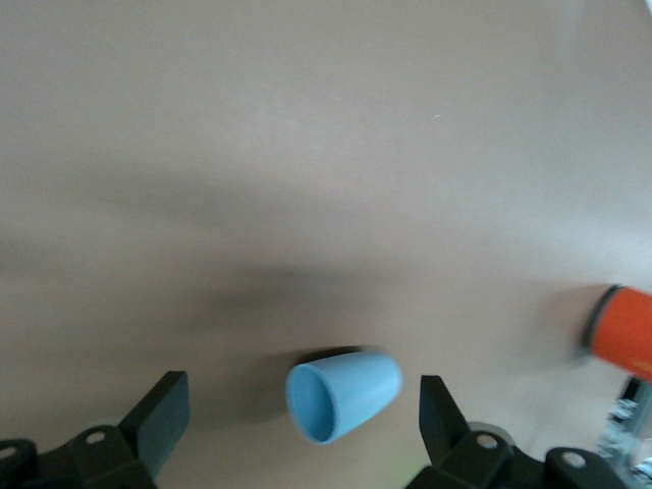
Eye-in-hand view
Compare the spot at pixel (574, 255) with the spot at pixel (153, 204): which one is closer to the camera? spot at pixel (153, 204)
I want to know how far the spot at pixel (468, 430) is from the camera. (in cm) 11.5
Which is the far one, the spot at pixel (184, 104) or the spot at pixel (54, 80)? spot at pixel (184, 104)
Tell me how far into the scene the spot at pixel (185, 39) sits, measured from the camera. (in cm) 25.9
